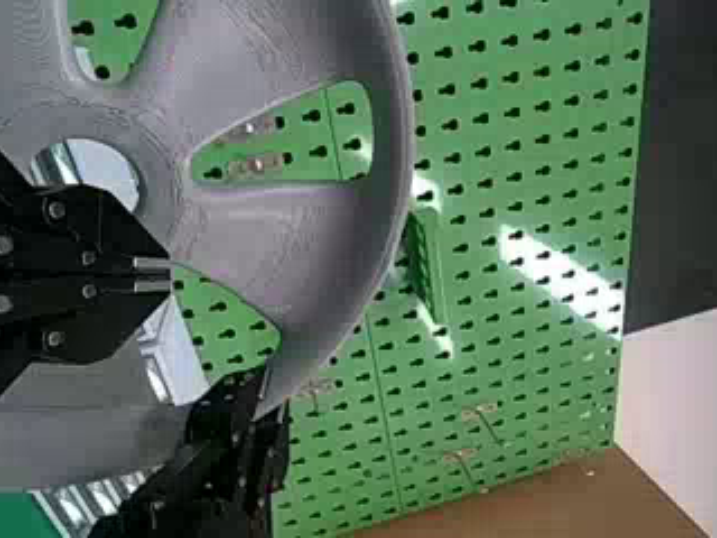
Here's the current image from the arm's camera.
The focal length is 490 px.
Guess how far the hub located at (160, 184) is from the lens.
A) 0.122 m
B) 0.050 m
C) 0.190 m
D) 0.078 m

C

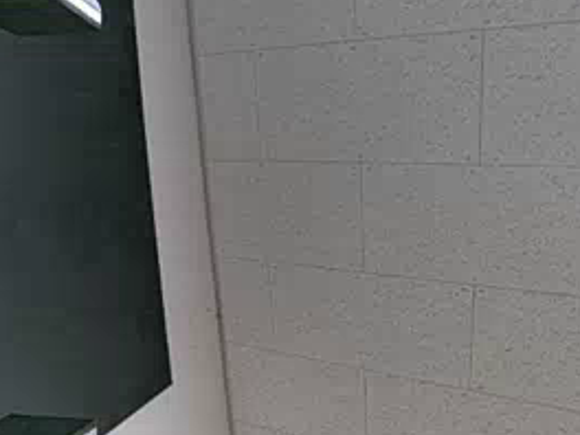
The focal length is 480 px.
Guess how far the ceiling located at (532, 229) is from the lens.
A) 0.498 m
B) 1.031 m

B

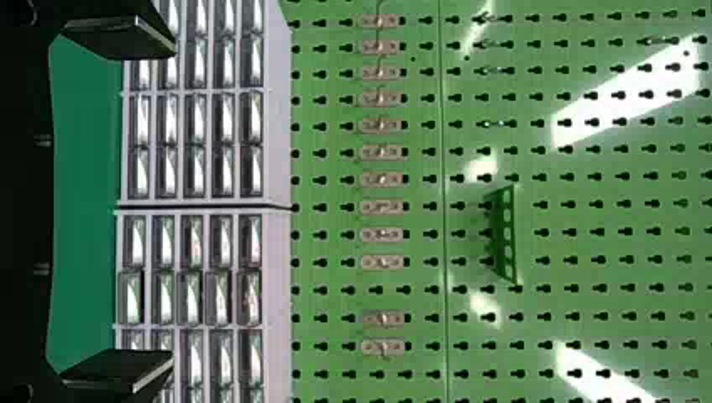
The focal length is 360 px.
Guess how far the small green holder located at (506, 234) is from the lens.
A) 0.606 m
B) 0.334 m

A

